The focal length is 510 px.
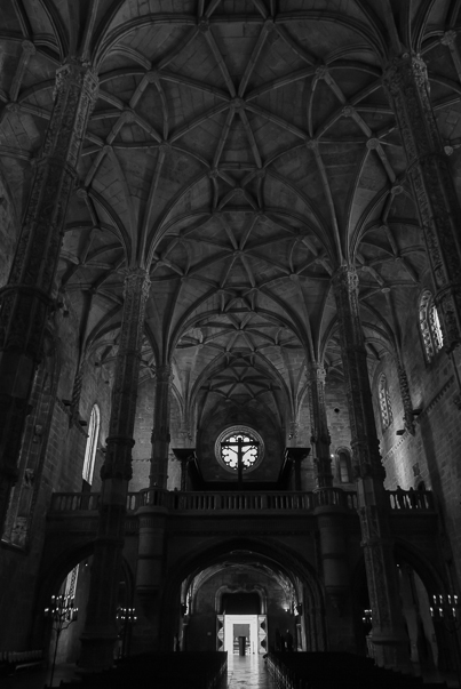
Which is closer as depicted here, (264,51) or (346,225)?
(264,51)

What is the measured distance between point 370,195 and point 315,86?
17.6 ft

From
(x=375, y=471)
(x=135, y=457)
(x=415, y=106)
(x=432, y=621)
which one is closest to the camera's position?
(x=415, y=106)

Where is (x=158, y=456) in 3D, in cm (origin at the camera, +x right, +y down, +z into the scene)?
(-353, 550, 2481)

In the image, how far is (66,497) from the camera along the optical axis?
23.6 metres

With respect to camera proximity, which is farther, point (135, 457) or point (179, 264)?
point (135, 457)

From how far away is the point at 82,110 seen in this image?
13.1m

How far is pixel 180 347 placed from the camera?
34.6m

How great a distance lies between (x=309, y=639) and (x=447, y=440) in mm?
11233

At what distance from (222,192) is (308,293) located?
8.25 metres

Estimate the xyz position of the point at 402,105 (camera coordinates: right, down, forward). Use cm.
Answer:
(447, -623, 1327)

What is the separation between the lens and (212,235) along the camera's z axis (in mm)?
26515

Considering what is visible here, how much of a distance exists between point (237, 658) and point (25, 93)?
37232 mm

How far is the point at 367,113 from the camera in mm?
20043

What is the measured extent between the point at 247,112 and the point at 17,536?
64.4 ft

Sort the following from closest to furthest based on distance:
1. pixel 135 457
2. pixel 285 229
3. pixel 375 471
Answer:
pixel 375 471
pixel 285 229
pixel 135 457

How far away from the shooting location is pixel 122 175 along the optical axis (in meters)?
21.6

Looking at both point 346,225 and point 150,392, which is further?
point 150,392

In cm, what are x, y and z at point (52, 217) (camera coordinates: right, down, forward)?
(-384, -273, 1095)

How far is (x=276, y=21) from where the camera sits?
56.7 ft

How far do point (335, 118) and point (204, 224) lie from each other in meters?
8.30

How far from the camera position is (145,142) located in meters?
20.9

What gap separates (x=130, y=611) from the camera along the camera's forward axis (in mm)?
21162
